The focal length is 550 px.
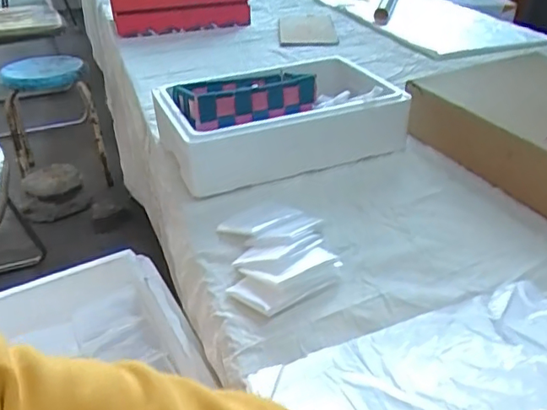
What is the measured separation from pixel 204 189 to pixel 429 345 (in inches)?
13.65

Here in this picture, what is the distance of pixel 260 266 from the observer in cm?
56.1

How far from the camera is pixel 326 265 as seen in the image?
557mm

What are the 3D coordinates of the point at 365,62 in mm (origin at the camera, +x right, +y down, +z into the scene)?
(178, -277, 1070)

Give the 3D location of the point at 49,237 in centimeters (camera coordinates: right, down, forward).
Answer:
(-66.4, 9.6, 163.7)

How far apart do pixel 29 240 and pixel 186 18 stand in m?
0.765

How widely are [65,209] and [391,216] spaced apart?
1.266 metres

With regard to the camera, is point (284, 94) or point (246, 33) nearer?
point (284, 94)

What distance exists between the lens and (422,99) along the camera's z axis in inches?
30.39

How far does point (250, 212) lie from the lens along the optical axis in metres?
0.664

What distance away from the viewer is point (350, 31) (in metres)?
1.246

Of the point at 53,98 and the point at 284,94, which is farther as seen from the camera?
the point at 53,98

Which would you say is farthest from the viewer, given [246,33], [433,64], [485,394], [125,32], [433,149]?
[125,32]

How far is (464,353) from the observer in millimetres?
479

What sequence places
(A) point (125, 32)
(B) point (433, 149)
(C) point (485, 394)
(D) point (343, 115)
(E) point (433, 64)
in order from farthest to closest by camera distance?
(A) point (125, 32) > (E) point (433, 64) > (B) point (433, 149) > (D) point (343, 115) > (C) point (485, 394)

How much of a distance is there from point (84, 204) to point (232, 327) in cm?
127.1

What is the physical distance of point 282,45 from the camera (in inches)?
46.47

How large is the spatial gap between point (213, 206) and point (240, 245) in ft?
0.352

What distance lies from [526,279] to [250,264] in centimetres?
27.8

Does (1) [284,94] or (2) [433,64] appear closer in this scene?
(1) [284,94]

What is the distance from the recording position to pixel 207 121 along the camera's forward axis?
718 millimetres

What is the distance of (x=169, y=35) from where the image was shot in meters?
1.280

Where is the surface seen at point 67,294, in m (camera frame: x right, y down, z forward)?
(-0.259, 0.112, 0.691)
